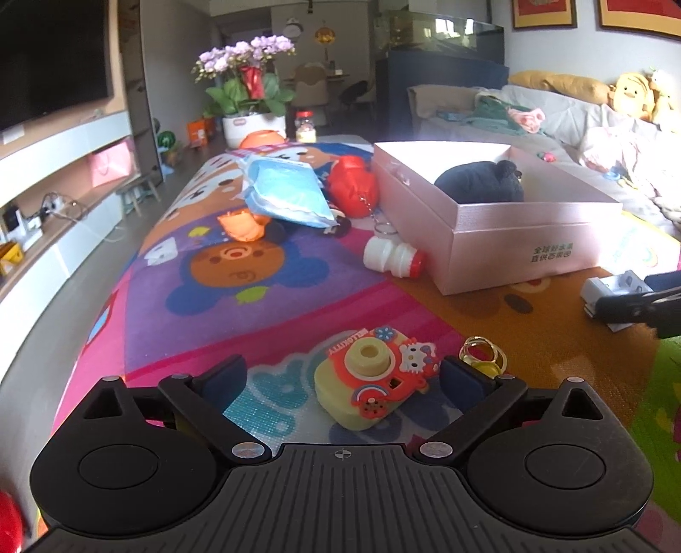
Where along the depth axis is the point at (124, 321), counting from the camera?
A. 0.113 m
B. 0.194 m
B.
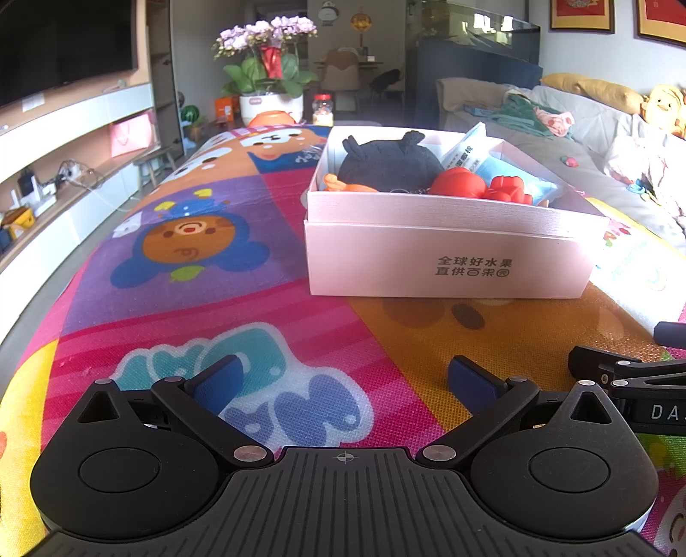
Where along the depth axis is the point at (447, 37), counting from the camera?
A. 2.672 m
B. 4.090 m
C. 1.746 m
C.
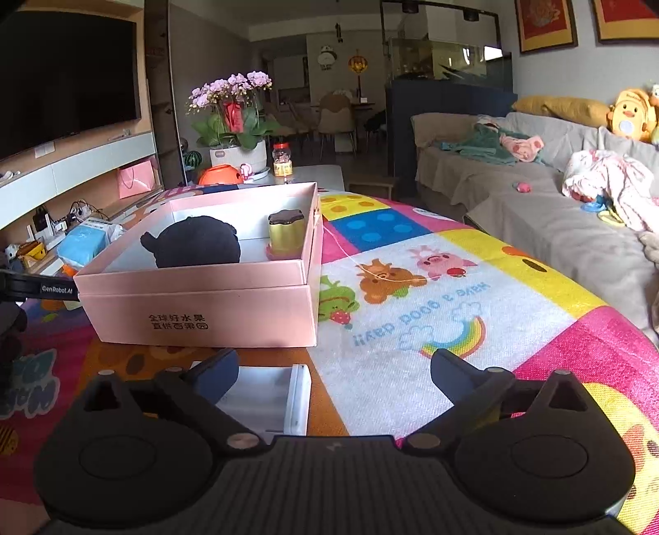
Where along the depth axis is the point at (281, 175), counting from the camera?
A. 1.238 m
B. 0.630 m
A.
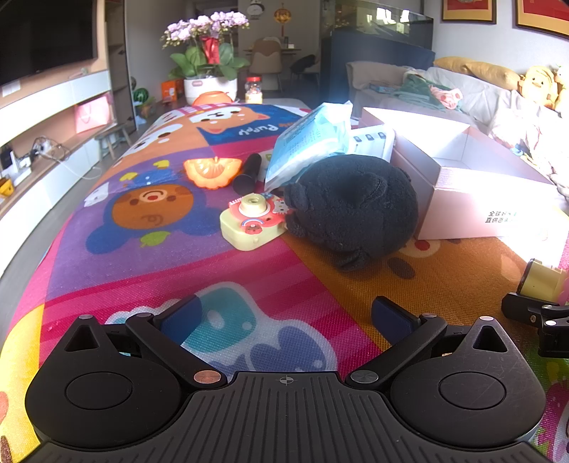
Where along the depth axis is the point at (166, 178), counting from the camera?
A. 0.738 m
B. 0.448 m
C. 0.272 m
C.
